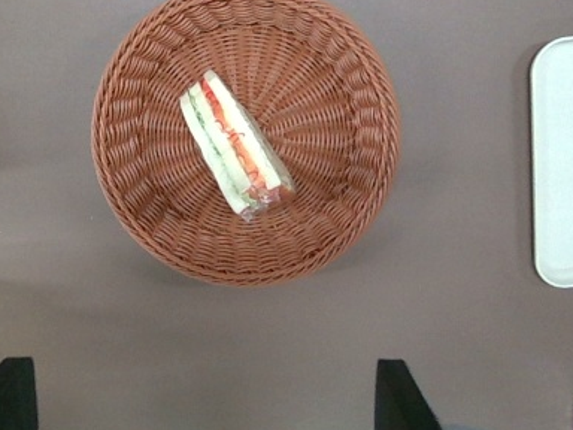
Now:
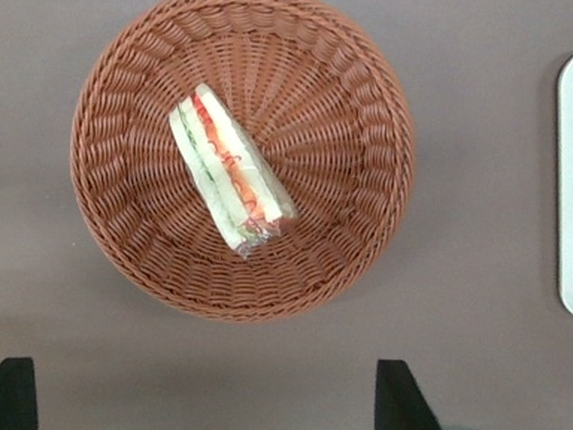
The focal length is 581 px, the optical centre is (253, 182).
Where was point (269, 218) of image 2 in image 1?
[269, 186]
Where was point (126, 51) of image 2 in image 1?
[142, 41]
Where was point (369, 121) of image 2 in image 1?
[359, 105]
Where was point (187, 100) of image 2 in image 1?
[196, 85]
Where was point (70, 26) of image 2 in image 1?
[91, 19]
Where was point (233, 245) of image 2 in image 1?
[238, 210]
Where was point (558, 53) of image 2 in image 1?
[530, 43]
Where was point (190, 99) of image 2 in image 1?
[198, 84]
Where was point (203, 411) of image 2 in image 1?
[209, 373]
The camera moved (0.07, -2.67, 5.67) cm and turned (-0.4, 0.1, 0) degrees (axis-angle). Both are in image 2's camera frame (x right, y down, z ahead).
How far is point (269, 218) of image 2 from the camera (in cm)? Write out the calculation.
In image 1: (269, 186)
Lens distortion: small
Corrected for the turn = (269, 186) rotated by (0.4, -0.1, 0) degrees = (268, 182)
Disparity in y = 182 - 218 = -36 px
Pixels from centre = 182 - 182 = 0 px
Depth = (focal length * move down - pixels from centre * move ahead) / disparity = (581 * (-2.67) - 0 * 5.67) / (-36) = (-1551.27 - 0) / (-36) = -1551.27 / (-36) = 43.1 cm
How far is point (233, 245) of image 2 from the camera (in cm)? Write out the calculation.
In image 1: (238, 210)
Lens distortion: small
Corrected for the turn = (238, 210) rotated by (0.4, -0.1, 0) degrees = (237, 206)
Disparity in y = 206 - 245 = -39 px
Pixels from centre = 206 - 182 = 24 px
Depth = (focal length * move down - pixels from centre * move ahead) / disparity = (581 * (-2.67) - 24 * 5.67) / (-39) = (-1551.27 - 136.08) / (-39) = -1687.35 / (-39) = 43.3 cm
